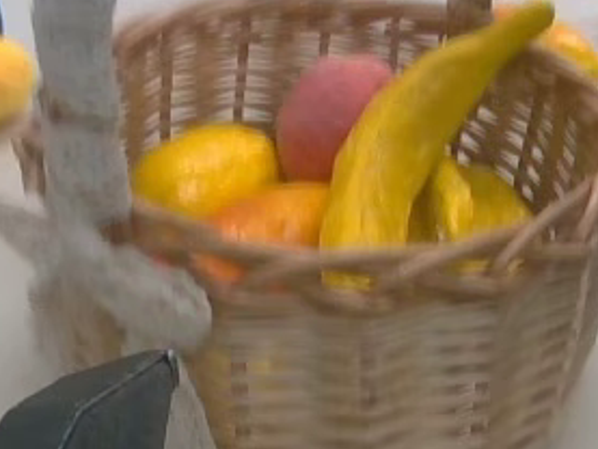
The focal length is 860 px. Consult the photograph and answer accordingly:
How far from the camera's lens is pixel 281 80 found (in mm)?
368

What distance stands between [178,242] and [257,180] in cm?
14.0

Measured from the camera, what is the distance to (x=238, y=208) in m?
0.309

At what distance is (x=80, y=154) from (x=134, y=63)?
0.419 feet

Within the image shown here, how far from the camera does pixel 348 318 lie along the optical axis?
0.201 m

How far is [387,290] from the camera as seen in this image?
0.197 meters

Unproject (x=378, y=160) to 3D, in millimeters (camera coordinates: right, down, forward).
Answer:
(27, -21, 286)

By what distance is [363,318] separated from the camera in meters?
0.201

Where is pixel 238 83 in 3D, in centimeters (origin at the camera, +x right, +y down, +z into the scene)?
(-2.4, -5.7, 36.1)

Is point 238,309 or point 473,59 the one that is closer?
point 238,309

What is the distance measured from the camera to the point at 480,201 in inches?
12.67

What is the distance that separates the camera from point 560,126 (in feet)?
1.023

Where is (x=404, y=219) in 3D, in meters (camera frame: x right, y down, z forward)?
(0.035, -0.002, 0.285)

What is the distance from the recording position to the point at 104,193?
206 millimetres

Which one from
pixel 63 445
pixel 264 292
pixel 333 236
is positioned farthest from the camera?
pixel 333 236

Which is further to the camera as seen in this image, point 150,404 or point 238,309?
point 238,309

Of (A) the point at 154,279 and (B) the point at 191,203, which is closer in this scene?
(A) the point at 154,279

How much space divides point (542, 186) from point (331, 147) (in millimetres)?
83

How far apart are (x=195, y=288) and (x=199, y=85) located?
165 mm

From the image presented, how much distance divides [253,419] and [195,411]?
0.015m

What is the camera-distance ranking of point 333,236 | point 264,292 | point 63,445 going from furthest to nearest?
point 333,236
point 264,292
point 63,445

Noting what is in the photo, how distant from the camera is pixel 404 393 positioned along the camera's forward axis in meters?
0.216

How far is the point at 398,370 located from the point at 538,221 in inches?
1.99
